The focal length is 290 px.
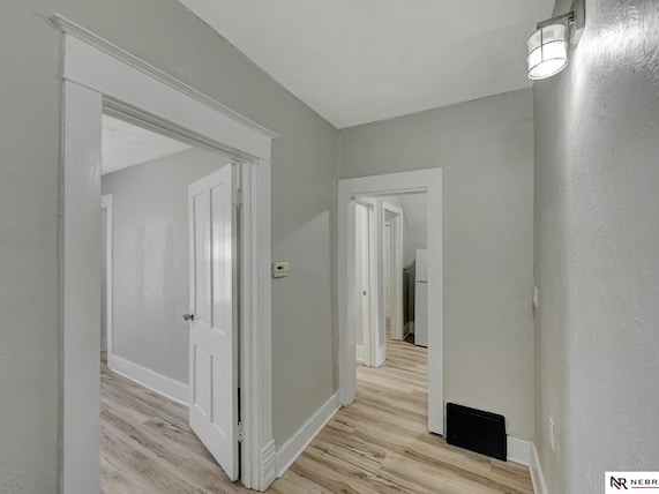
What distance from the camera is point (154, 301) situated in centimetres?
310

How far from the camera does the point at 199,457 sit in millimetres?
2042

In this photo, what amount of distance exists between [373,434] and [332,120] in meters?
2.56

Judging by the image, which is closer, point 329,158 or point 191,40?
point 191,40

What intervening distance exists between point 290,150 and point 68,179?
137 cm

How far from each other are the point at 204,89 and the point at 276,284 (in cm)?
115

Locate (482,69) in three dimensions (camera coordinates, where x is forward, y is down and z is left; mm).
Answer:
(1836, -1087, -937)

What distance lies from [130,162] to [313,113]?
2.27 m

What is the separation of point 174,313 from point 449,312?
8.35 ft

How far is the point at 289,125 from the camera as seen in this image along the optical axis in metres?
2.04

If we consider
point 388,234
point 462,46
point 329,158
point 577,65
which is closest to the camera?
point 577,65

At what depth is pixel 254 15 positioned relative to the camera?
4.47 ft

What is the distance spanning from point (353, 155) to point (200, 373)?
2172 mm

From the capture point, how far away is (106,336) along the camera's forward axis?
395 centimetres

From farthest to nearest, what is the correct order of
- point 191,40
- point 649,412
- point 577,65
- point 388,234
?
point 388,234 → point 191,40 → point 577,65 → point 649,412

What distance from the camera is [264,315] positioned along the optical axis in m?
1.80

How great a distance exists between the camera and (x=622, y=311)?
0.70m

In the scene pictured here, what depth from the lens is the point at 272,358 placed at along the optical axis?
1.88 meters

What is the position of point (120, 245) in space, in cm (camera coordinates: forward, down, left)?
(349, -2, 253)

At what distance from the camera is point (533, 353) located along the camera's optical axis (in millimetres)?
1991

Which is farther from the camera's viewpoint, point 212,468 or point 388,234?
point 388,234

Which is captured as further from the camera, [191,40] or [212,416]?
[212,416]

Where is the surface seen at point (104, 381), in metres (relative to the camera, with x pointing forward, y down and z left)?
(3.20, 1.49, 2.51)
